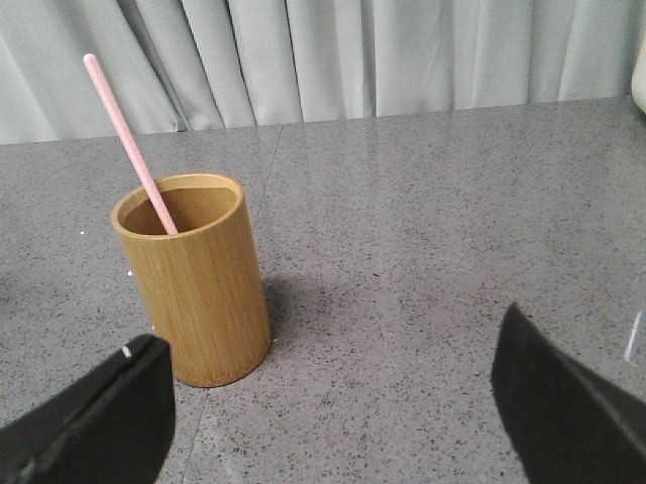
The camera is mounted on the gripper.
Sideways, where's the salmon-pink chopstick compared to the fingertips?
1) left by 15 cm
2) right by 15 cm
1)
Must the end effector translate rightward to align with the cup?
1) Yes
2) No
2)
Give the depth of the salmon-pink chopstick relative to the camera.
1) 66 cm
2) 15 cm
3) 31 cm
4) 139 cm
3)
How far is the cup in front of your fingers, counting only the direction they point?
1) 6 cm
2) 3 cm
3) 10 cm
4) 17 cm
4)
